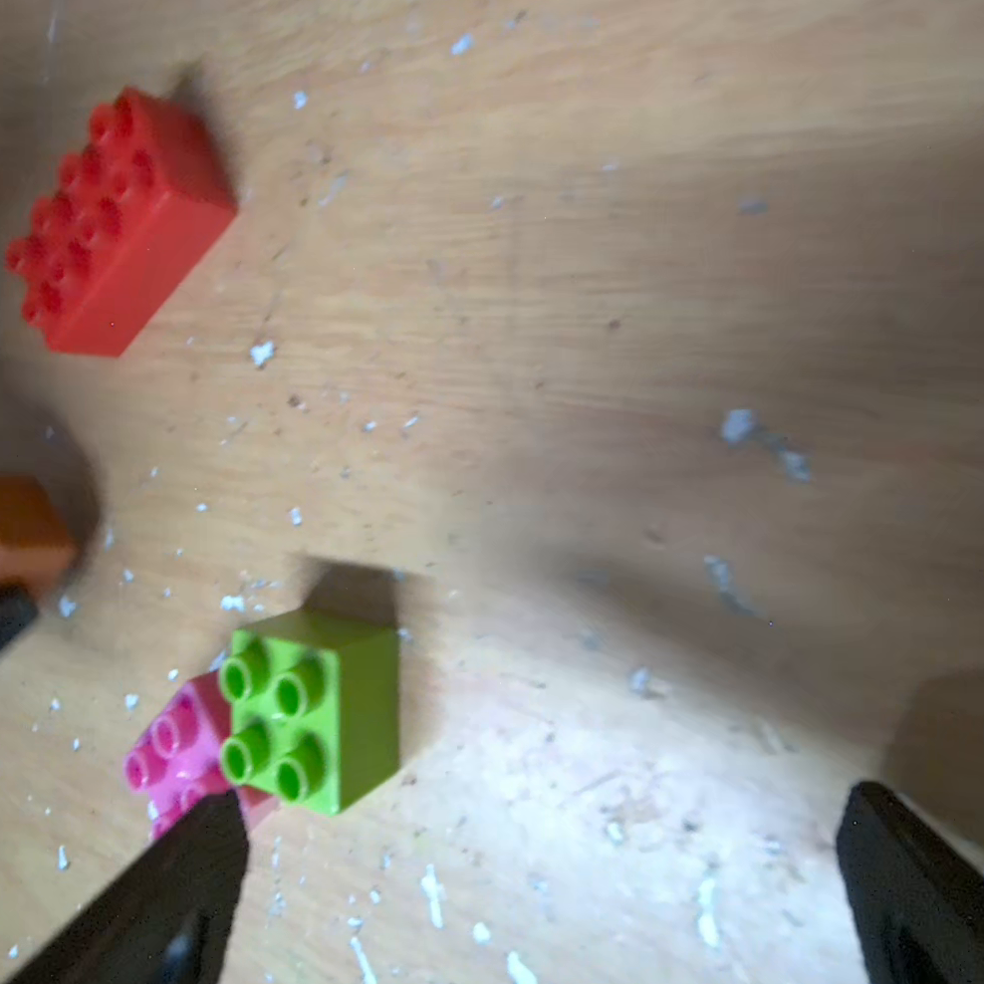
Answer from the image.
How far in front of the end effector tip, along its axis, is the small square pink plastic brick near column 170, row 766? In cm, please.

About 4.7 centimetres, forward only.

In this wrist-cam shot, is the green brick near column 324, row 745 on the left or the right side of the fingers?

Left!

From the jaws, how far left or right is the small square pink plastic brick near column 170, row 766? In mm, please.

From here, 84 millimetres to the left.

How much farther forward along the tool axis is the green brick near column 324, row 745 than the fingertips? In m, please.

0.032 metres or so.

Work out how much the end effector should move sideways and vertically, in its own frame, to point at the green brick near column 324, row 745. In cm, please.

Move the gripper 4.0 centimetres to the left and 2.3 centimetres down.

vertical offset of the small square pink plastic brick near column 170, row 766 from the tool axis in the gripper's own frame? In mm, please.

Move 47 millimetres down.

